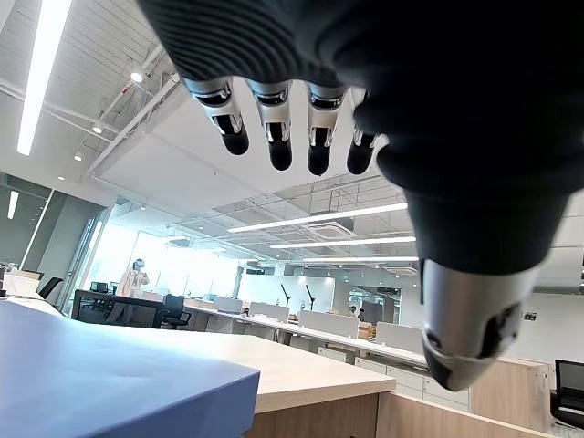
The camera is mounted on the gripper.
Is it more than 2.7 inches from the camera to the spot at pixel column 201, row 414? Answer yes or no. yes
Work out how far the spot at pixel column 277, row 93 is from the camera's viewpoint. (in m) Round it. about 0.13 metres
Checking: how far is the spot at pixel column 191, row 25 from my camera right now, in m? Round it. about 0.07 metres
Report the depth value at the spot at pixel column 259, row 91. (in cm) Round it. about 13 centimetres
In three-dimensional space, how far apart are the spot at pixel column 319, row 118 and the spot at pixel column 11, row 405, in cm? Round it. about 17 centimetres
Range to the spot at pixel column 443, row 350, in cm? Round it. about 8 centimetres
